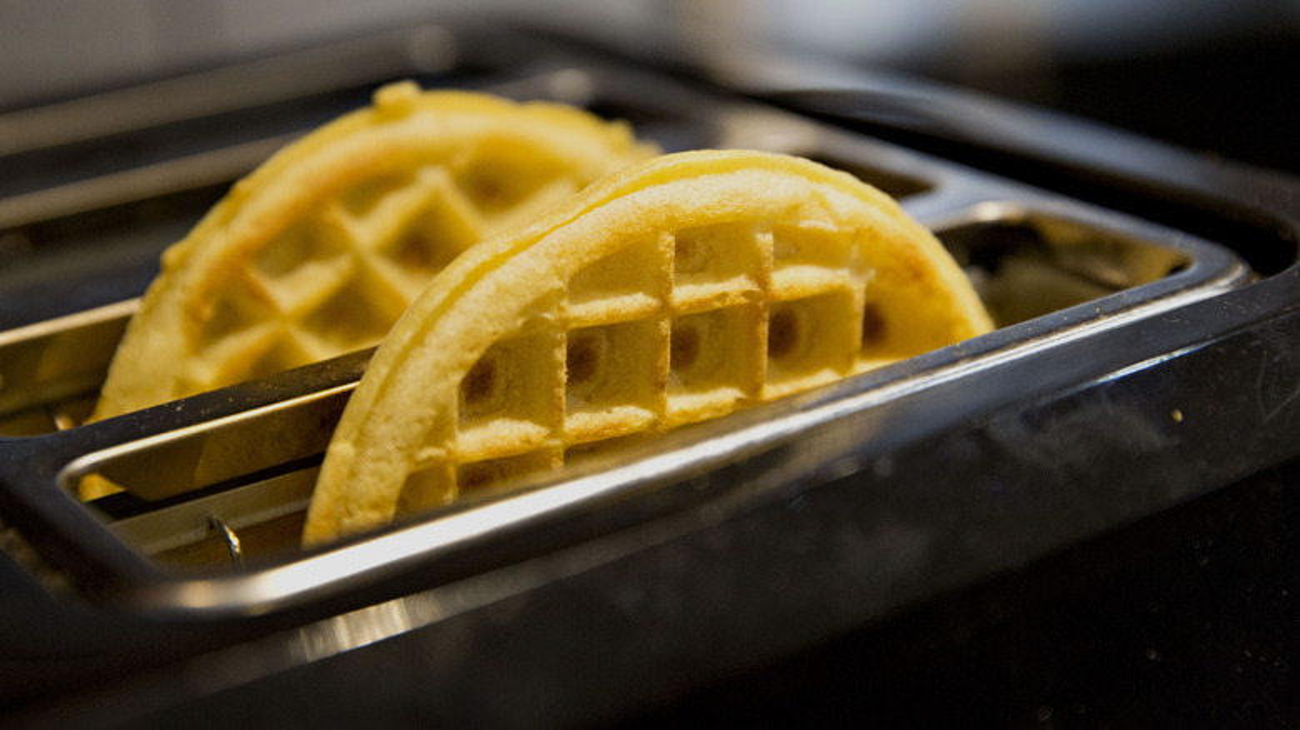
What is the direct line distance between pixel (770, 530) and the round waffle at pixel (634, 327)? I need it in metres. 0.055 metres
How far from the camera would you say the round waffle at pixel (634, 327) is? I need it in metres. 0.292 metres
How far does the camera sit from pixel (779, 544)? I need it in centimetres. 24.7 centimetres
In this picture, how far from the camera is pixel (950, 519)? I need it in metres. 0.257 metres
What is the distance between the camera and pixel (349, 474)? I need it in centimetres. 26.3 centimetres
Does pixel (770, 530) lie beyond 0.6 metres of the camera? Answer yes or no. no
